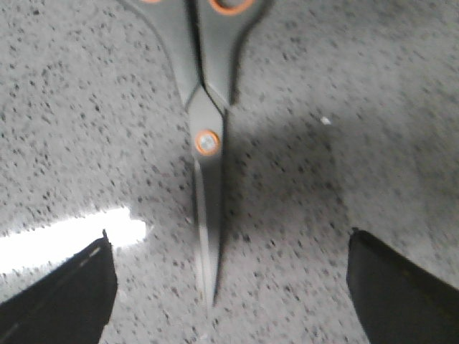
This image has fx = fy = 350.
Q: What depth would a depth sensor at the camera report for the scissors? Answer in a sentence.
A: The depth of the scissors is 15.7 centimetres.
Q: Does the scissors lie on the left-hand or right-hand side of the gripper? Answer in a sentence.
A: Measured against the claw, the scissors lies left.
